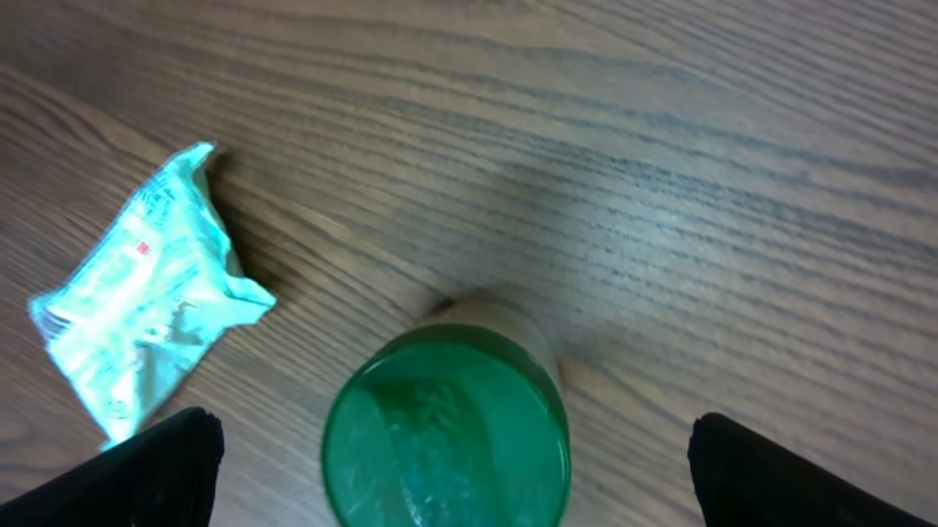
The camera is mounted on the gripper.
the green-lidded jar at (447, 436) horizontal offset from tool tip: 0.4 centimetres left
fingertips to the green-lidded jar at (447, 436) along approach axis: 1.5 centimetres
fingers-to-green-lidded jar at (447, 436) vertical offset, gripper frame: 1.5 centimetres down
